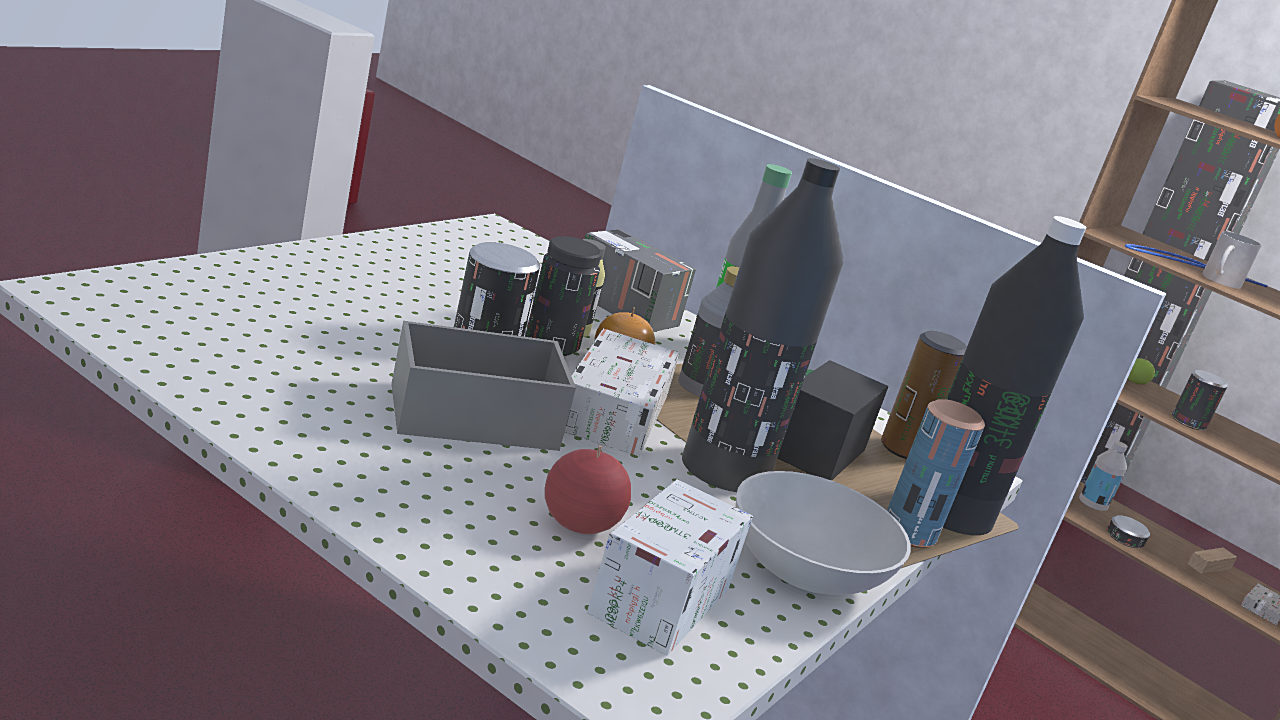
Measured in 3D, the distance from the box seen at [620, 391] to the spot at pixel [959, 389] is 32.2 cm.
Comparing how far the box seen at [620, 391] and the spot at pixel [645, 605] are from the camera, the nearer is the spot at pixel [645, 605].
The vector from the can seen at [922, 388] to the spot at pixel [721, 518] has a length of 41.3 cm.
In camera coordinates, the spot at pixel [721, 518] has a depth of 93.7 cm.
Looking at the spot at pixel [142, 155] and the can seen at [922, 388], what sits nearer the lens is the can seen at [922, 388].
distance from the spot at pixel [870, 156] to the spot at pixel [142, 155] is roughly 256.1 cm
In this photo, of the spot at pixel [845, 401] and the spot at pixel [448, 277], the more distant one is the spot at pixel [448, 277].
